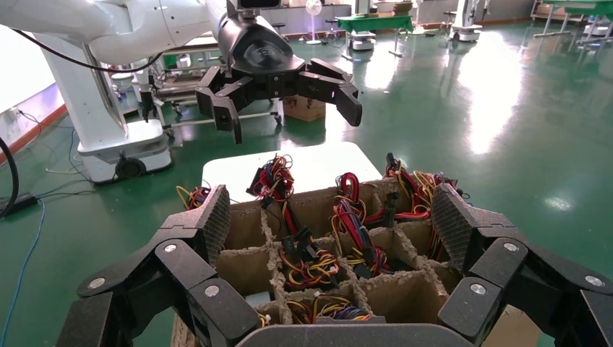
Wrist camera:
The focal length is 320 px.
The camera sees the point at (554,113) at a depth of 331 centimeters.
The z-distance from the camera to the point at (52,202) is 219 centimeters.
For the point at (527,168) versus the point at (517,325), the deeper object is the point at (527,168).
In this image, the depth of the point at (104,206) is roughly 212 centimeters.
